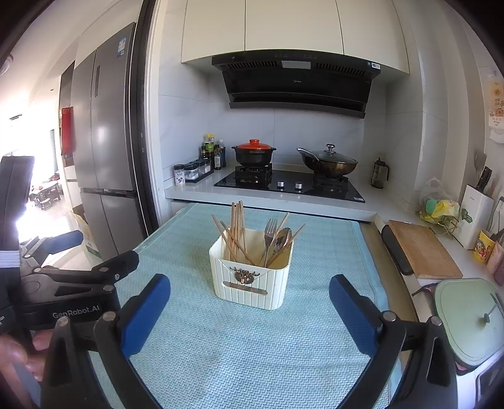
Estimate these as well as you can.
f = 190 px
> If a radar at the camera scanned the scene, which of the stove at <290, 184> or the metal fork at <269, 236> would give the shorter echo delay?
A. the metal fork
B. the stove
A
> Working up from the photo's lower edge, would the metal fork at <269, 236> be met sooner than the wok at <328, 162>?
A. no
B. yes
B
